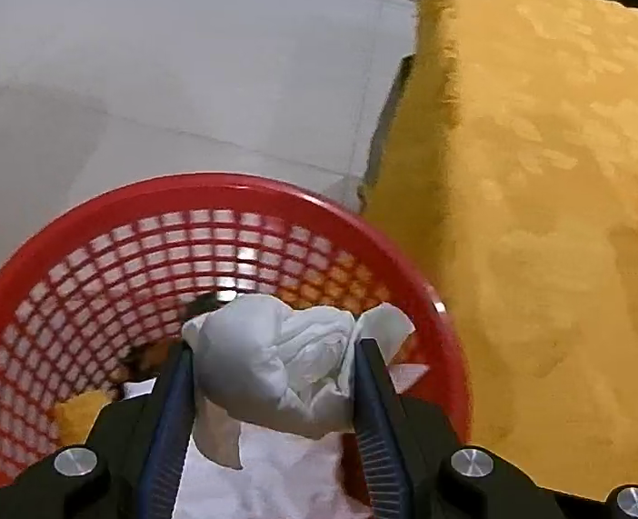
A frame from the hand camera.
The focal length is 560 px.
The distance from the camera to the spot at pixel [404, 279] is 10 in.
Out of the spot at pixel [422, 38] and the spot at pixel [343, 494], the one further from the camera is the spot at pixel [422, 38].
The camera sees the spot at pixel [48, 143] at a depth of 30 in.
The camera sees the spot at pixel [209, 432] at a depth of 5 in.
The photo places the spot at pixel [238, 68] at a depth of 38 in.
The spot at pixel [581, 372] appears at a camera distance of 10 in.
